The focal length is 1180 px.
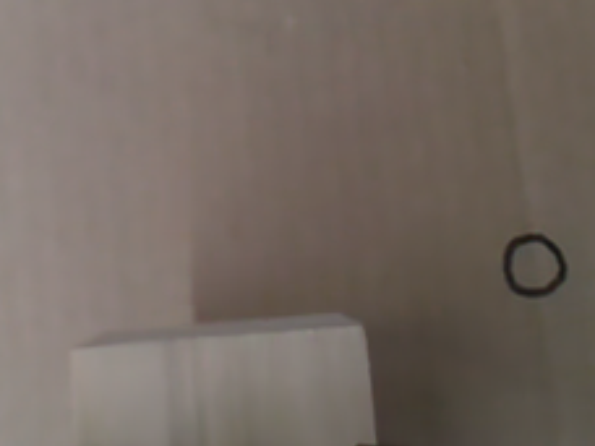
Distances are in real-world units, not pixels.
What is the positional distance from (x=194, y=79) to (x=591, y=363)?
0.132m

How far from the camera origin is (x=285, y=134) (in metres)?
0.323

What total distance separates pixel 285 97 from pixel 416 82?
0.120 feet

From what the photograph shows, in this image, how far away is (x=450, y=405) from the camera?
1.057ft

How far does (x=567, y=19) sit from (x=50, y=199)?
152 mm

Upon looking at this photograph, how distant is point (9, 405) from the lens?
1.031ft

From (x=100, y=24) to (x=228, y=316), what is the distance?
8.8 centimetres

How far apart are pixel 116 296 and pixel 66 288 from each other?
13 mm

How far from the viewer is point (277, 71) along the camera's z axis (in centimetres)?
32.4

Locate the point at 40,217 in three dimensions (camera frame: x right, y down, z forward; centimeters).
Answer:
(-7.0, -0.1, 31.7)

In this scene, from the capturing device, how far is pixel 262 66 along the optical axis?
1.061 feet

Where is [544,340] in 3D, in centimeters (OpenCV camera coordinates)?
(6.6, 3.1, 32.5)

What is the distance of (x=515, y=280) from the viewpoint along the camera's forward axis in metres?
0.325

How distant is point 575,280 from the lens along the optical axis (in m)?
0.326

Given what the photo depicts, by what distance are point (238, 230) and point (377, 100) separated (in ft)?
0.172

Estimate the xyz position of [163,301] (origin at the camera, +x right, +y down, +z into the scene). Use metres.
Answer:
(-0.036, 0.021, 0.318)

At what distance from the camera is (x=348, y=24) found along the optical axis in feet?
1.068

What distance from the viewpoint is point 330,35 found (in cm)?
32.5
